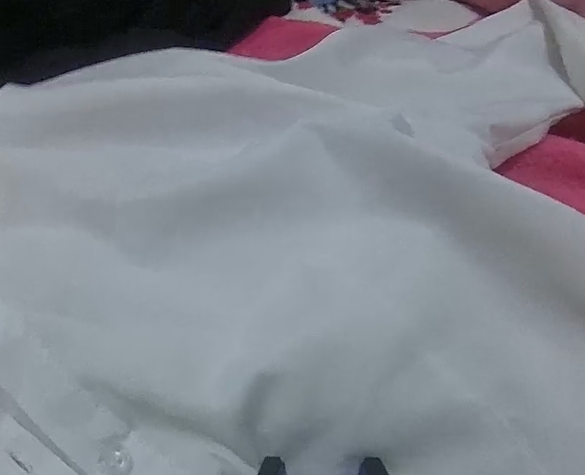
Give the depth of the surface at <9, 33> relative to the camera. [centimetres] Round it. approx. 29 centimetres
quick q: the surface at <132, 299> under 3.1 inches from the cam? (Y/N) N
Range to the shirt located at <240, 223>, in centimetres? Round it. approx. 18 centimetres
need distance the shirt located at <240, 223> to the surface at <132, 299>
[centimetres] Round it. approx. 4 centimetres
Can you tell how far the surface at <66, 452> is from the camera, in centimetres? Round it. approx. 14 centimetres
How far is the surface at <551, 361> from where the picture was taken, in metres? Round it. approx. 0.14 metres
